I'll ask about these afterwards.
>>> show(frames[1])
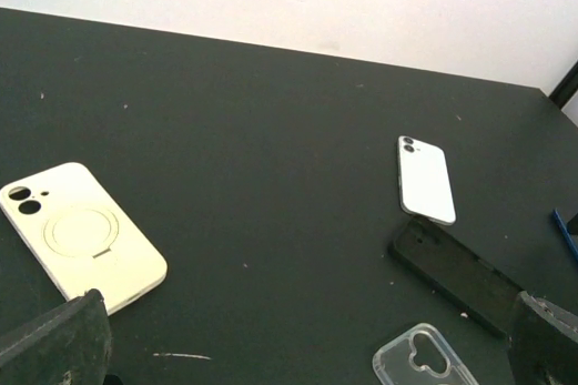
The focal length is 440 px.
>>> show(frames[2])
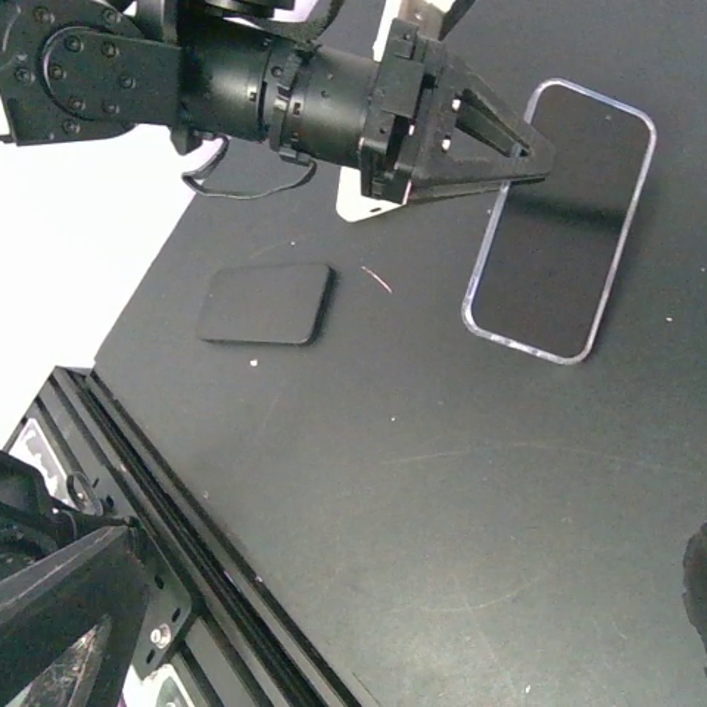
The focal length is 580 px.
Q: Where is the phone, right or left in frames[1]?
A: Left.
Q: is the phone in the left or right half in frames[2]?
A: Right.
